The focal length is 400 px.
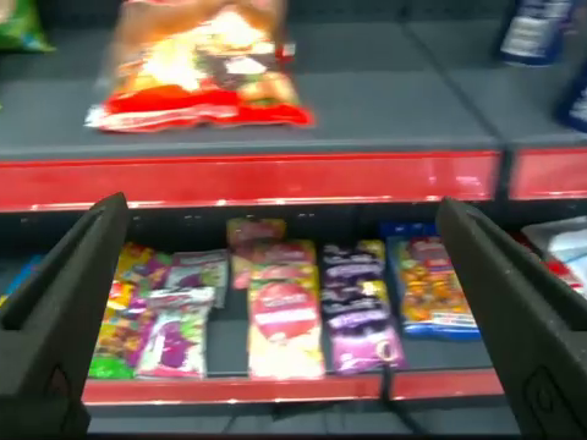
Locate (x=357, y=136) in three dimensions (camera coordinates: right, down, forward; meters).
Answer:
(0.050, -0.067, 0.330)

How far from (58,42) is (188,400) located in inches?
20.47

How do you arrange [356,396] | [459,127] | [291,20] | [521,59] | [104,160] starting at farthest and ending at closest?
[356,396] → [291,20] → [521,59] → [459,127] → [104,160]

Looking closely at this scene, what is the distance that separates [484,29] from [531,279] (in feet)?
1.708

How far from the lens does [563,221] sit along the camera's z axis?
0.815 m

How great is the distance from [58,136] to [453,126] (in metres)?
0.328

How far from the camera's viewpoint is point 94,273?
95mm

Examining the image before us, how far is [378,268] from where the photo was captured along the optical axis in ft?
2.370

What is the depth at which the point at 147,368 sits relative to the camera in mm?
573

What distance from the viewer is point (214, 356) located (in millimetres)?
607

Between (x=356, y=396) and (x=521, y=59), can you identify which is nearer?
(x=521, y=59)

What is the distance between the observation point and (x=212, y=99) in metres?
0.322

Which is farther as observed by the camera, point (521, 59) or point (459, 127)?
point (521, 59)

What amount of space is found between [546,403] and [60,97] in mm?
421

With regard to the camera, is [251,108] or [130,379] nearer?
[251,108]

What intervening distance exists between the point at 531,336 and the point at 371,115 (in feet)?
0.961

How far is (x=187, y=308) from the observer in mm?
627

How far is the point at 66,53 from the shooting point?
0.440 m

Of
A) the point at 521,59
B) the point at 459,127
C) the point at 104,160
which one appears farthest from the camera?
the point at 521,59

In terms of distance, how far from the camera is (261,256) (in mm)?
724

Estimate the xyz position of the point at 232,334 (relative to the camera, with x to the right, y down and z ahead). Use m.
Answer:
(-0.098, 0.184, 0.636)

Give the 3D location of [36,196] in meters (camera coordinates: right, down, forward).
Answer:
(-0.204, -0.019, 0.299)

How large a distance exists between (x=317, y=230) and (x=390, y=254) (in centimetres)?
14.0
